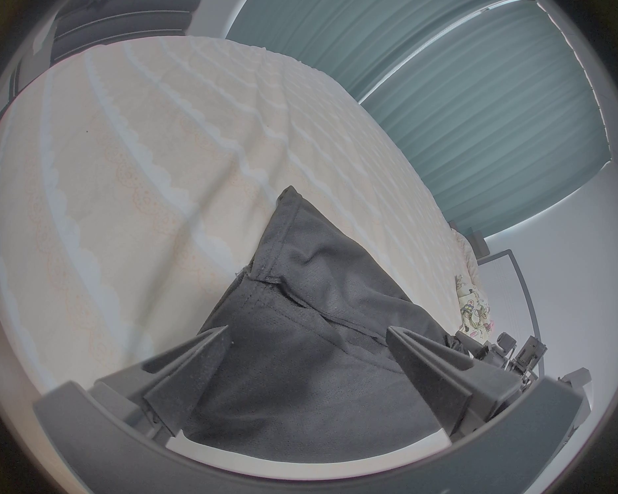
As seen in the photo, which lies farther from the camera: the spot at <153, 290> or the spot at <197, 157>?

The spot at <197, 157>

Is the spot at <306, 213> nearer the camera than the spot at <205, 261> is? Answer yes or no.

No

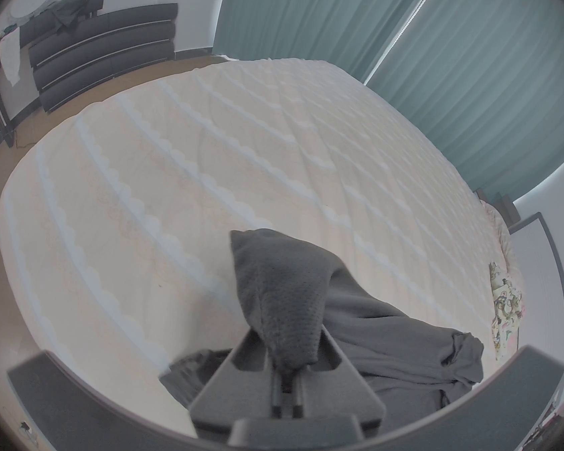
As seen in the photo, which lies farther from the camera: the spot at <283, 77> or the spot at <333, 85>?

The spot at <333, 85>

Is the spot at <426, 246> nearer the camera than the spot at <336, 233> is? Answer yes or no.

No

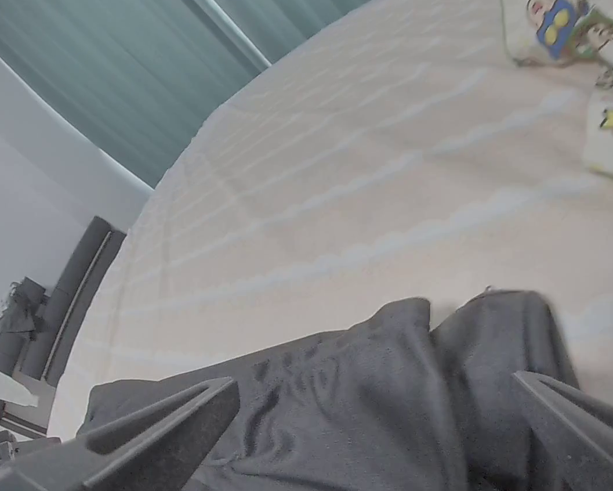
As seen in the photo, which lies farther from the camera: the spot at <333, 76> or the spot at <570, 240>?

The spot at <333, 76>

Is the spot at <195, 400> nearer the camera than the spot at <510, 102> is? Answer yes or no.

Yes

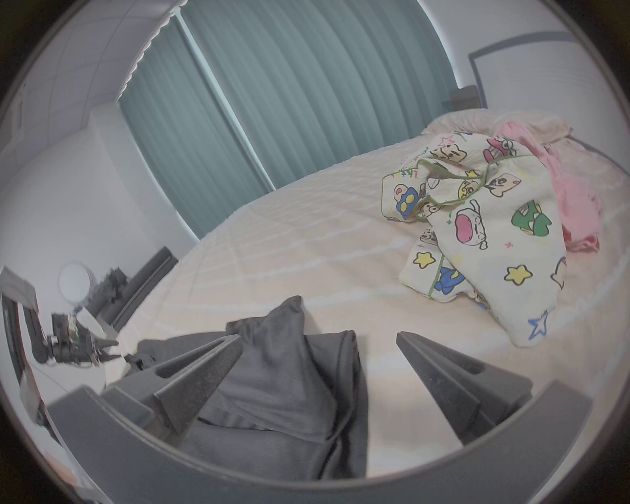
As seen in the photo, which lies farther from the camera: the spot at <434, 295> or the spot at <232, 357>?

The spot at <434, 295>

Is the spot at <186, 288> nearer the camera than the spot at <277, 174> is? Answer yes or no.

Yes

